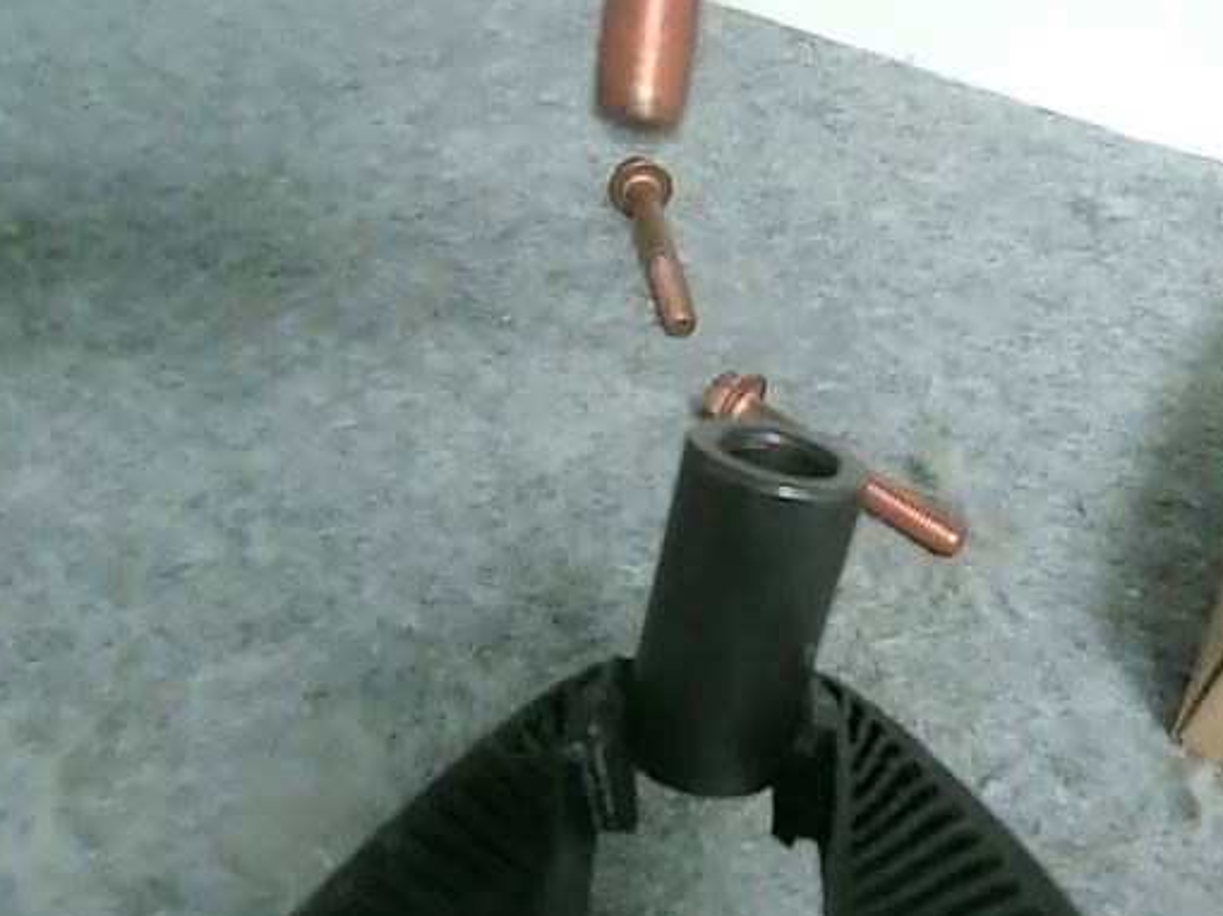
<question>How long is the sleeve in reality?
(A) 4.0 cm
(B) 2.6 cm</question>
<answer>A</answer>
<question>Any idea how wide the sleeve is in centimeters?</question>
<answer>1.8 cm</answer>
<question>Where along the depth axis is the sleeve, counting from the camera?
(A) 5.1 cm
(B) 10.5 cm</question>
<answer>B</answer>
